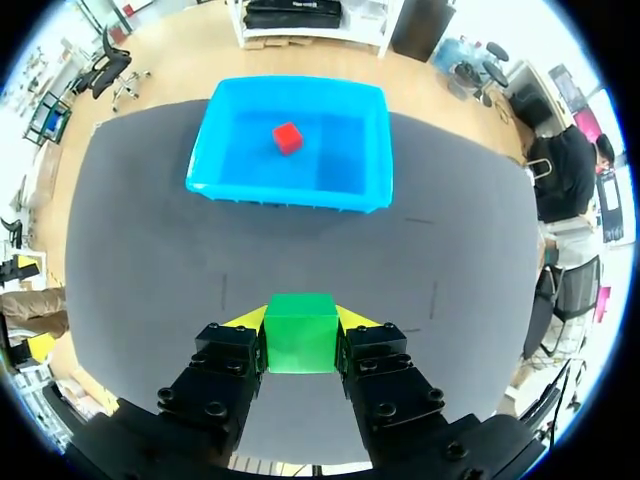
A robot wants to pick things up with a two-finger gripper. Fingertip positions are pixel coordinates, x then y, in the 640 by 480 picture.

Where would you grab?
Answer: [[271, 152], [304, 136]]

